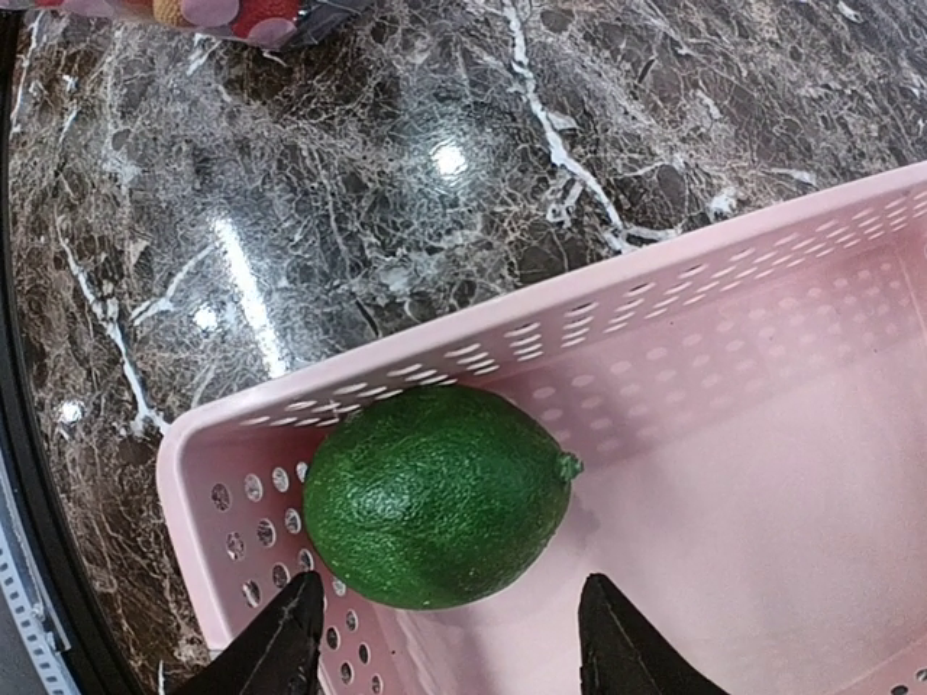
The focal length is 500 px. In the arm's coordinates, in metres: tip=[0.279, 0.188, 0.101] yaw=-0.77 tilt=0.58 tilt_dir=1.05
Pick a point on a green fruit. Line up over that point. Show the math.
Green fruit: pixel (436, 498)
Spot straight below the gripper: (466, 566)
Gap right in the image ≈ -0.008 m
Gap up in the image ≈ 0.018 m
Image right, in the arm's axes = (cos(yaw), sin(yaw)) = (cos(-0.77), sin(-0.77)) = (0.718, -0.696)
Image up, in the arm's axes = (-sin(yaw), cos(yaw)) = (0.696, 0.718)
Move = gap right * image right + gap up * image up = -0.008 * (0.718, -0.696) + 0.018 * (0.696, 0.718) = (0.007, 0.018) m
New position = tip + move = (0.279, 0.188) + (0.007, 0.018) = (0.286, 0.206) m
Distance to move = sqrt(0.007^2 + 0.018^2) = 0.019 m
Lined up to begin with (within 0.02 m)? 0.019 < 0.02, so yes
